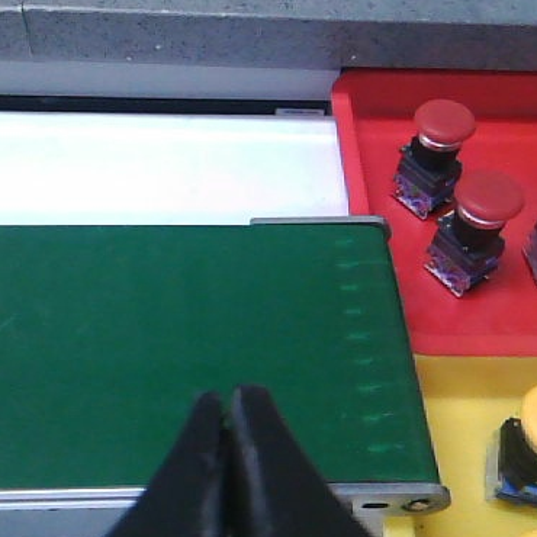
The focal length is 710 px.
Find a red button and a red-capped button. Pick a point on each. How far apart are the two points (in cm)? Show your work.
Red button: at (489, 198), depth ≈ 40.3 cm
Red-capped button: at (444, 122), depth ≈ 44.3 cm
Gap in the image plane ≈ 5.1 cm
Depth gap = 44.3 - 40.3 = 4.0 cm
Straight-line distance = √(gap in the image plane² + depth gap²) = √(5.1² + 4.0²) = 6.5 cm
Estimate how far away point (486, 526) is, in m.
0.364
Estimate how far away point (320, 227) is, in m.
0.398
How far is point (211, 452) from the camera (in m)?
0.091
